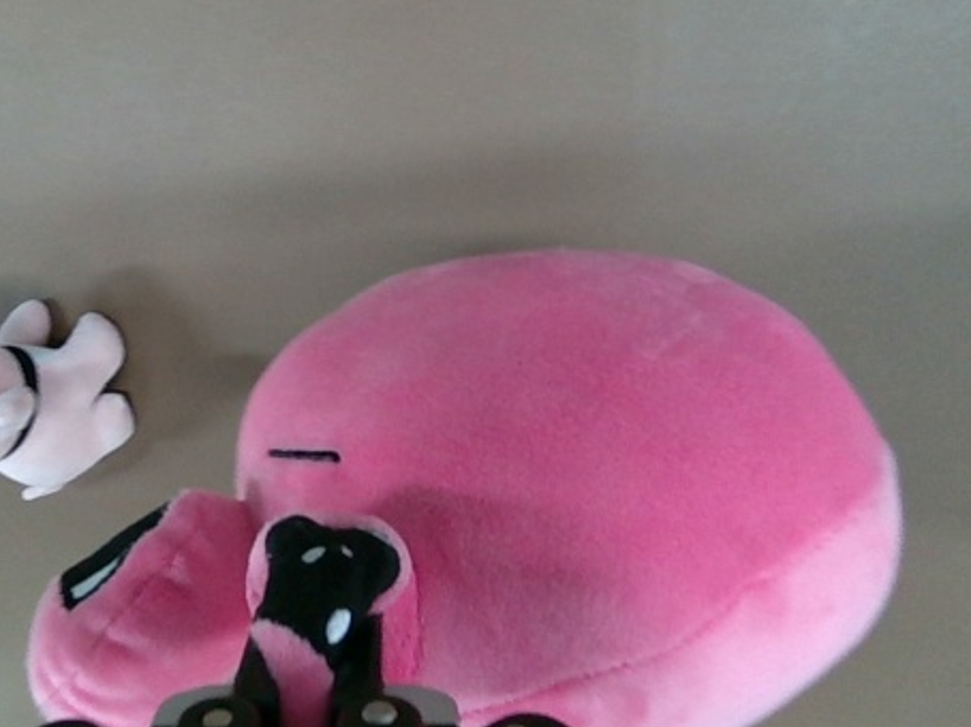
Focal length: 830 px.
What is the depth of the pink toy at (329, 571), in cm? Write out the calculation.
Real span ≈ 20.0 cm
Endpoints: (30, 645), (877, 436)
Apparent span = √((877 − 30)² + (645 − 436)²) = 872 px
Distance = focal length × real span / apparent span = 830 × 20.0 / 872 = 19.0 cm
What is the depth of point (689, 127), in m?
0.40
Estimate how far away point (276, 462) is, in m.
0.21
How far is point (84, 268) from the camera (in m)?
0.56
